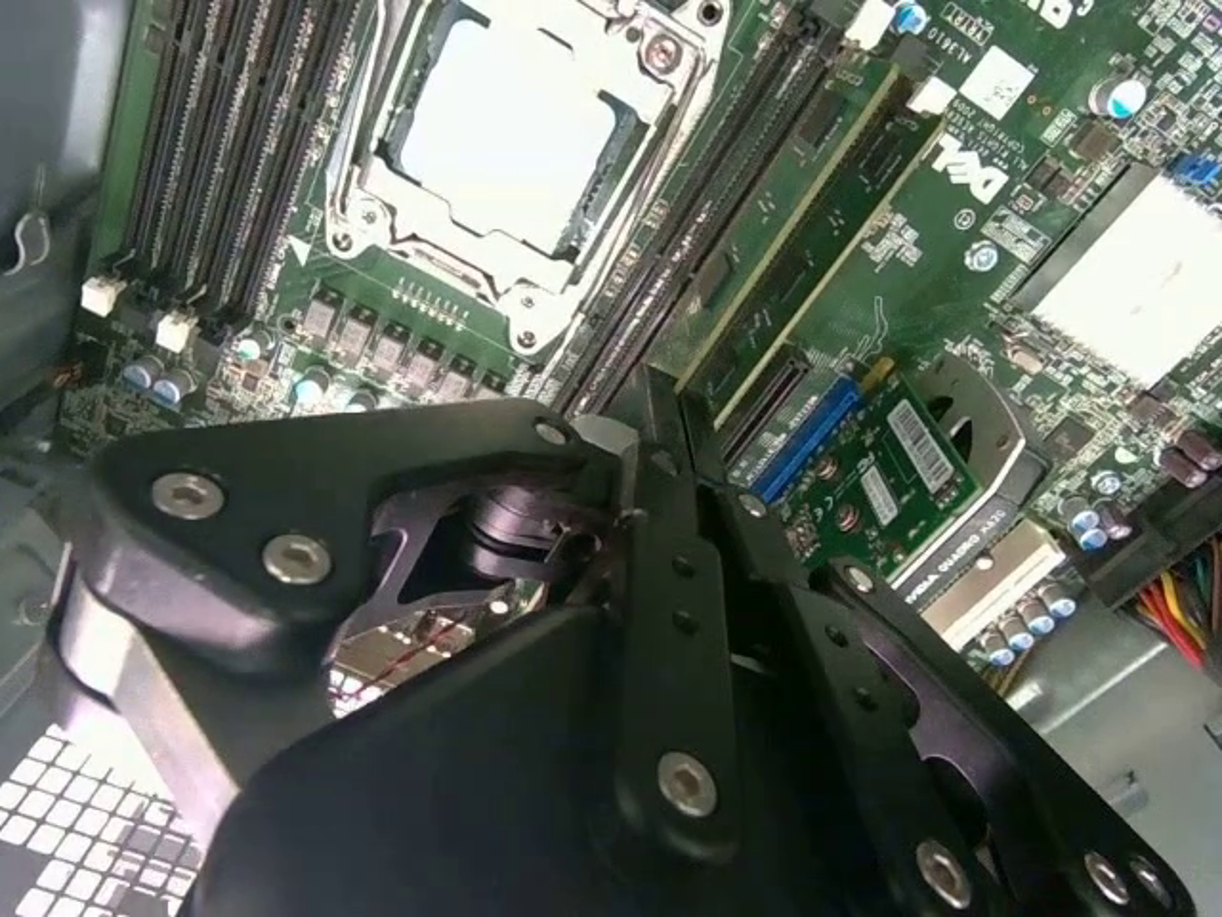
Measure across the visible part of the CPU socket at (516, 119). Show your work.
Real span ≈ 7.1 cm
Opposite edges: (392, 53), (655, 193)
Span in pixels = √((655 − 392)² + (193 − 53)²) = 298 px
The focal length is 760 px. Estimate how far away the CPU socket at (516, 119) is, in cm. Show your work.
Distance = focal length × real span ÷ span in pixels = 760 × 7.1 ÷ 298 = 18.1 cm
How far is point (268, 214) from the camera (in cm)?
20.0
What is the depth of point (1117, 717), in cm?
23.2
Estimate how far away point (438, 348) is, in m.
0.221
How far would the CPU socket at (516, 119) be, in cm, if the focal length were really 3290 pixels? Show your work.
Distance = focal length × real span ÷ span in pixels = 3290 × 7.1 ÷ 298 = 78.4 cm
